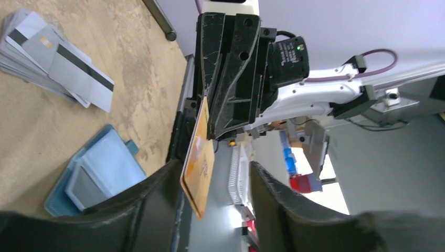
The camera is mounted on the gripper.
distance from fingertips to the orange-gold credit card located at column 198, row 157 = 1.7 centimeters
